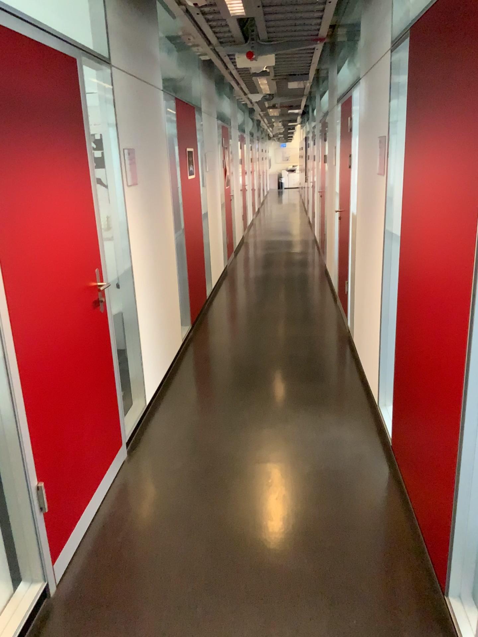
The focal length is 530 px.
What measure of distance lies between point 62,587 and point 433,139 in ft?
7.39

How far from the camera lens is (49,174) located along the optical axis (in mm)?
2123

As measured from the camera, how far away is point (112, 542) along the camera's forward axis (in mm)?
2371

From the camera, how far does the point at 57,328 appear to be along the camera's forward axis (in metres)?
2.16

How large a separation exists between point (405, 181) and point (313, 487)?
5.11 ft

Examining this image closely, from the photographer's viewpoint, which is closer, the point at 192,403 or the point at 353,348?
the point at 192,403

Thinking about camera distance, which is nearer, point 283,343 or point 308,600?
point 308,600

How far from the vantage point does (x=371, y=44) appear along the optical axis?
331 centimetres

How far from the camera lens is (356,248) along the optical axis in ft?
13.7

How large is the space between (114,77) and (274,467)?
2373 mm

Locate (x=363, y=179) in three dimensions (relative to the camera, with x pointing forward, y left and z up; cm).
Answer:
(380, -90, 95)

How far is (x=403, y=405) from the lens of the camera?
2.61 metres

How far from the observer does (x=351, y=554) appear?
2234mm

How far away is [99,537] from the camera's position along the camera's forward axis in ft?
7.90

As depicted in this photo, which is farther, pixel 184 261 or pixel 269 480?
pixel 184 261

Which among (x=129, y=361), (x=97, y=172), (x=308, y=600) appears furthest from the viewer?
(x=129, y=361)

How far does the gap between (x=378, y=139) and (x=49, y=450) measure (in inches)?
99.4

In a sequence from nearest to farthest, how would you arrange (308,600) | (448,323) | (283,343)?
(448,323)
(308,600)
(283,343)

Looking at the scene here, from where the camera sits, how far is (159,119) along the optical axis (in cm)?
401

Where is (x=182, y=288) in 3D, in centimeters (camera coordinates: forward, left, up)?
(482, 51, 21)

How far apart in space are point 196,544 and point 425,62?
7.19ft

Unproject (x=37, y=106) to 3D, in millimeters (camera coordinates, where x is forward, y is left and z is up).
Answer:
(2029, 766, 782)

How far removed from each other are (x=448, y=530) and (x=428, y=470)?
23cm
